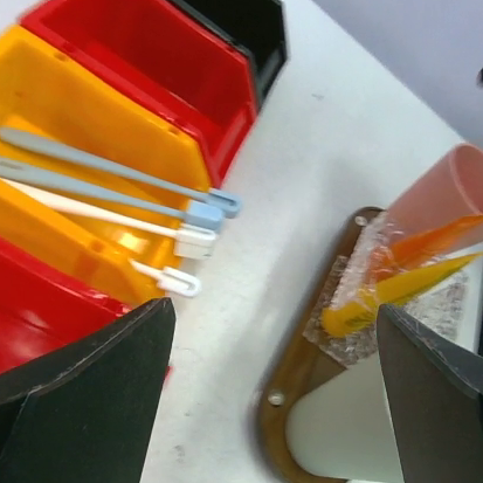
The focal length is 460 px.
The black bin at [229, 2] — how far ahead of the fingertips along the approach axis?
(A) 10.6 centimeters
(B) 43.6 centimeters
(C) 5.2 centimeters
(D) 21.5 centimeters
(B)
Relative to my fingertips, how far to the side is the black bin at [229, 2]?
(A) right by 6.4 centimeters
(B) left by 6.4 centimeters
(B)
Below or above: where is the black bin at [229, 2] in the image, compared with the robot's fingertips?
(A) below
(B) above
(B)
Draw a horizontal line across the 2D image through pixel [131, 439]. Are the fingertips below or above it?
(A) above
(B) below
(A)
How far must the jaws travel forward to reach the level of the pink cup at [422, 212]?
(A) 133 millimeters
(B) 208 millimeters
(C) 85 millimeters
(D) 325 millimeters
(B)
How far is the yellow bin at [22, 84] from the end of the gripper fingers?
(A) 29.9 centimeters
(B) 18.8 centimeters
(A)
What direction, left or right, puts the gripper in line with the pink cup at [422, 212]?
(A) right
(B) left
(A)
